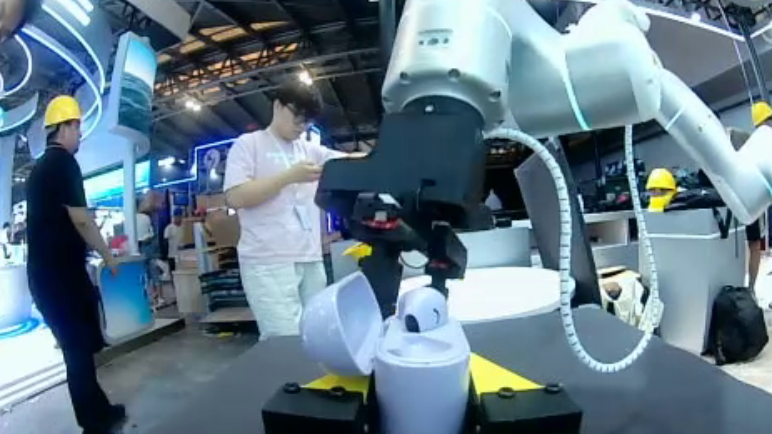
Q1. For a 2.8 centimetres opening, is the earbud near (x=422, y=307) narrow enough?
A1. Yes.

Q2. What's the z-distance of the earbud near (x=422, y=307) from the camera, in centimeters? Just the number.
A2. 9.6

